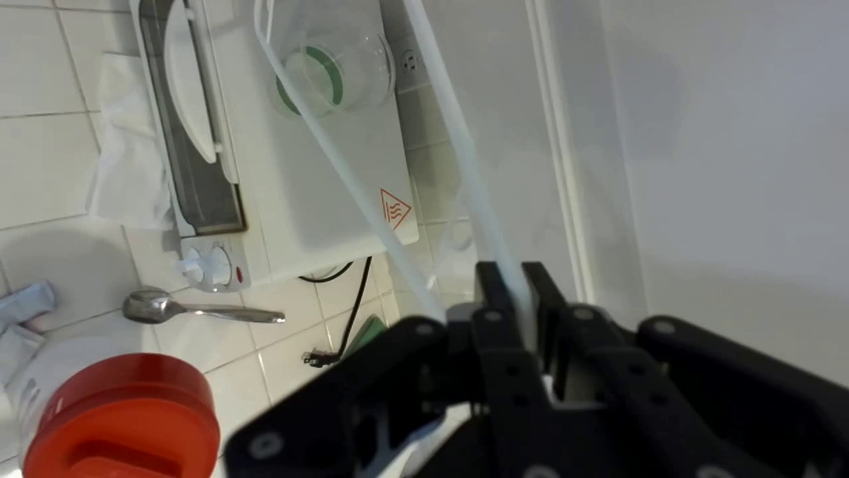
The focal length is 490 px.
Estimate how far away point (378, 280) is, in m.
0.810
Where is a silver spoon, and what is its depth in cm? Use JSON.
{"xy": [151, 306], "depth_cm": 55.5}
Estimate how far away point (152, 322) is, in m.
0.565
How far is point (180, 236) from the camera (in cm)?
57.6
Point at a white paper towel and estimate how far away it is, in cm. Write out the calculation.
Pixel: (128, 194)
Edge pixels: (128, 225), (143, 72)
Apparent span = √((143 − 128)² + (225 − 72)²) = 154 px
True span ≈ 18.0 cm
Distance from the camera = focal length × true span / apparent span = 490 × 18.0 / 154 = 57.3 cm
